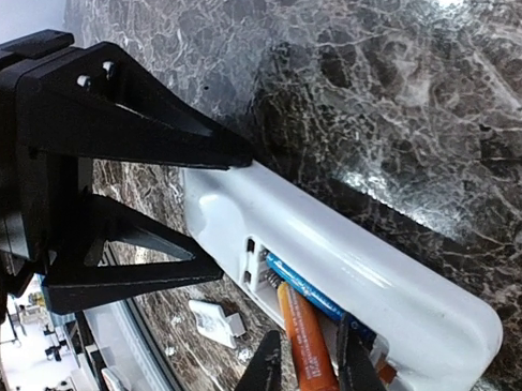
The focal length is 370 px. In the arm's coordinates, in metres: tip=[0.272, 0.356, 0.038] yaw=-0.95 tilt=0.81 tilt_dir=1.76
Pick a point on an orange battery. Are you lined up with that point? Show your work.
Orange battery: pixel (306, 350)
Where the gripper would land if it went straight down: (309, 344)
Gap right in the picture ≈ 0.001 m
Gap up in the picture ≈ 0.000 m
Picture right, in the arm's axes = (cos(yaw), sin(yaw)) = (cos(-0.95), sin(-0.95)) = (0.582, -0.813)
Picture up, in the arm's axes = (-sin(yaw), cos(yaw)) = (0.813, 0.582)
Move = gap right · picture right + gap up · picture up = 0.001 · (0.582, -0.813) + 0.000 · (0.813, 0.582) = (0.001, -0.001) m
Goal = tip + move = (0.272, 0.356) + (0.001, -0.001) = (0.273, 0.355) m
Distance to move = √(0.001² + (-0.001)²) = 0.001 m
Lined up (within 0.02 m)? 0.001 < 0.02, so yes
